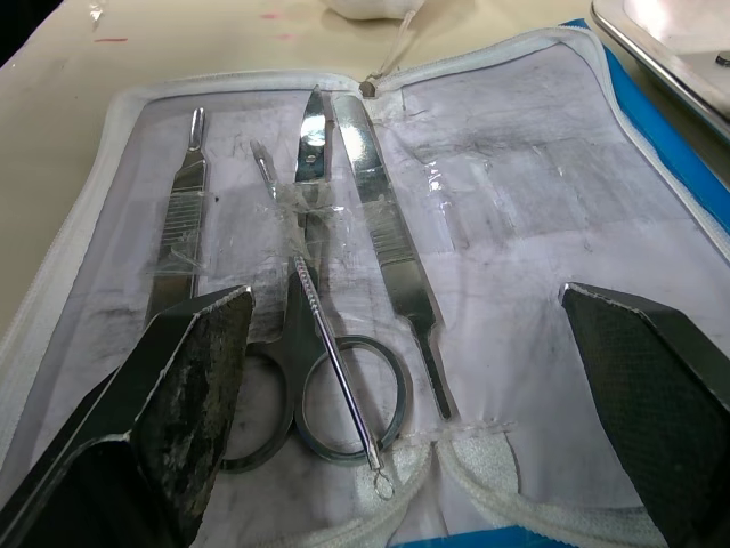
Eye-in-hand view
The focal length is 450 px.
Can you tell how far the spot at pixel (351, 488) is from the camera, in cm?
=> Roughly 8.0 cm
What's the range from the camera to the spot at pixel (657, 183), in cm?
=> Roughly 11.7 cm
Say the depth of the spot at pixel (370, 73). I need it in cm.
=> Roughly 18.0 cm
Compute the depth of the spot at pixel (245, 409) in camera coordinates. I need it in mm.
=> Roughly 91 mm
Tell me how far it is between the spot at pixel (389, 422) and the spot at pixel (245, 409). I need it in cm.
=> Roughly 3.0 cm
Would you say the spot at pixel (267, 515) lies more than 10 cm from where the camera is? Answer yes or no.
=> No
